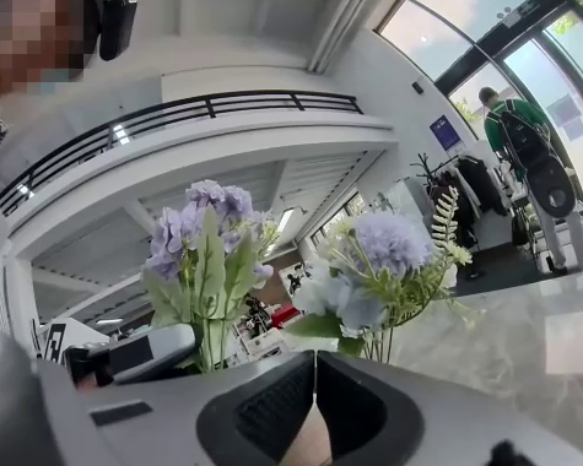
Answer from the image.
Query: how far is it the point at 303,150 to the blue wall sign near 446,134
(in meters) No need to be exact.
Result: 2.1 m
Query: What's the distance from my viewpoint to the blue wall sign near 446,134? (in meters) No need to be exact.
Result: 2.1 m
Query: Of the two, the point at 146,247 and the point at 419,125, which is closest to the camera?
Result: the point at 419,125
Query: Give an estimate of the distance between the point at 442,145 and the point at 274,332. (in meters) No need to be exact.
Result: 3.7 m
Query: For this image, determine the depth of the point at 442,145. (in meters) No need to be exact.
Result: 2.2 m
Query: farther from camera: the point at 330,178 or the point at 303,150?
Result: the point at 330,178
